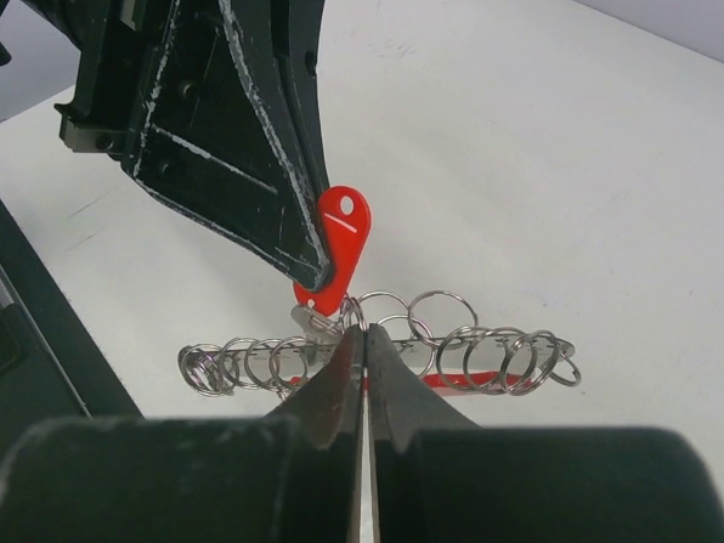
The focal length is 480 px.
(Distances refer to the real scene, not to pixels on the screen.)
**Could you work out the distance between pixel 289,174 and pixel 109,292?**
35.7 cm

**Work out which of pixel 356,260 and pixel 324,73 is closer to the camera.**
pixel 356,260

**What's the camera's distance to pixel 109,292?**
44.1 cm

